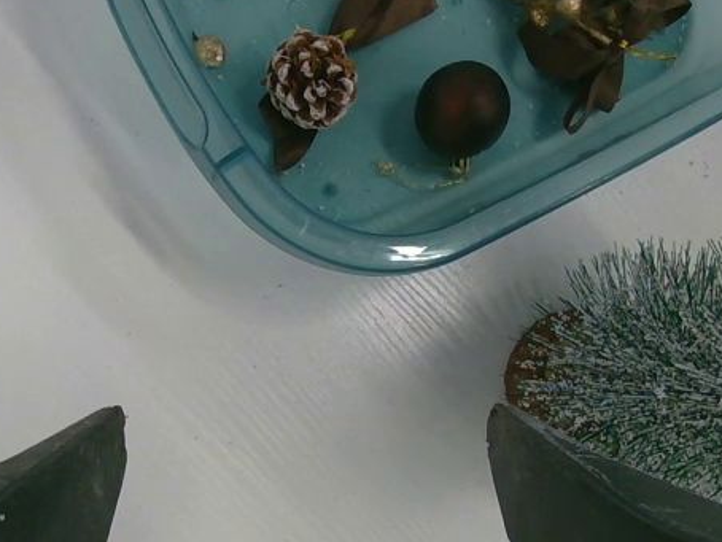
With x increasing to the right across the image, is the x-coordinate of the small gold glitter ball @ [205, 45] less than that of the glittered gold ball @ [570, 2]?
Yes.
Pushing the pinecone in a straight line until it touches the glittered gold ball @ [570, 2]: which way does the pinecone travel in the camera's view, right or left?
Right.
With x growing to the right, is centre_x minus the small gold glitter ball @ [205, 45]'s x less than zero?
No.
